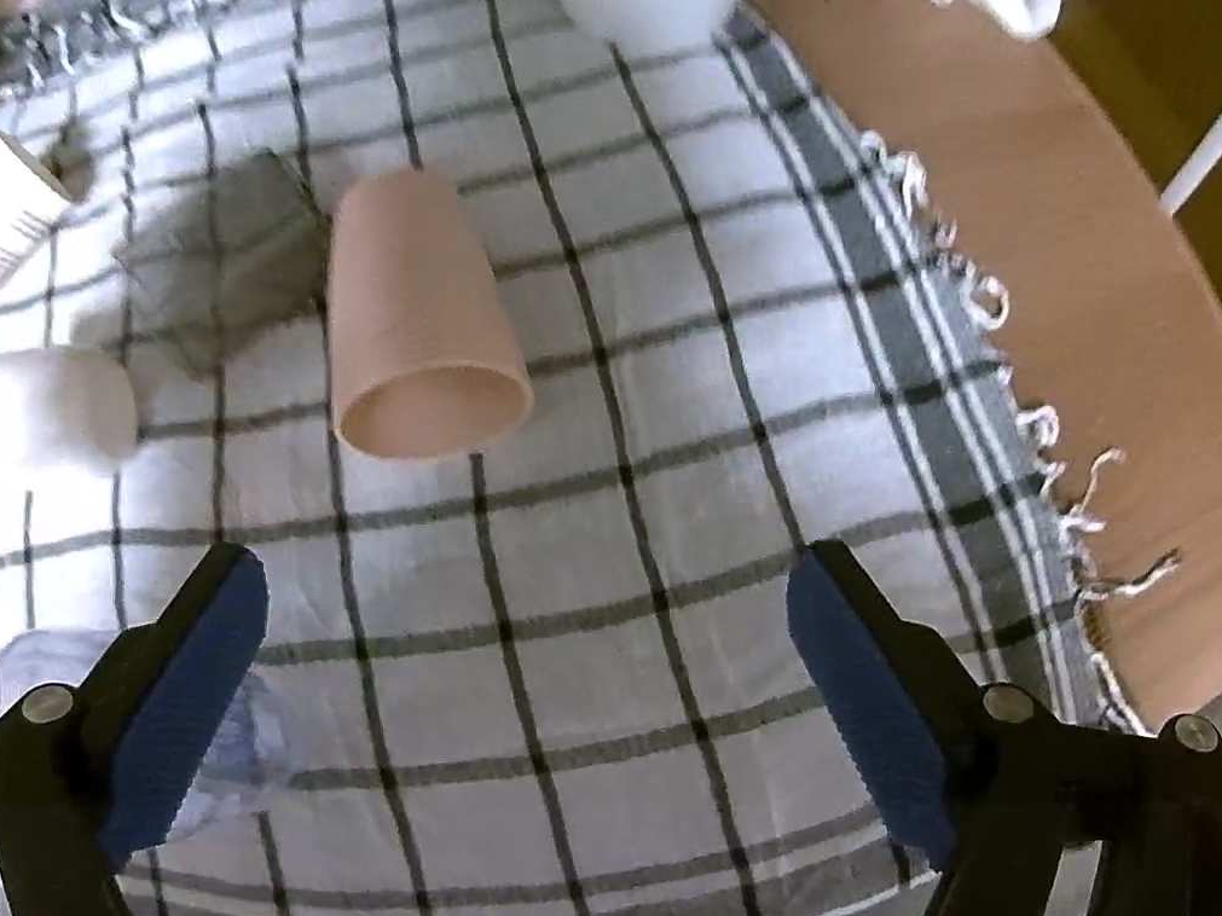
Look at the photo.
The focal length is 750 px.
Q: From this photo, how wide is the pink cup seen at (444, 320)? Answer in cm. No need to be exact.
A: 7 cm.
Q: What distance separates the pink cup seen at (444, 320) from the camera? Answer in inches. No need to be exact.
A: 10 in.
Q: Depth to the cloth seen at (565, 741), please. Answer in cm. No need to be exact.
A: 25 cm.
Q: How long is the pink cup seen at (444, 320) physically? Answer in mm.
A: 119 mm.
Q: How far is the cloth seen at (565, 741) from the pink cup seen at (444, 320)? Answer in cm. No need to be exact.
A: 16 cm.
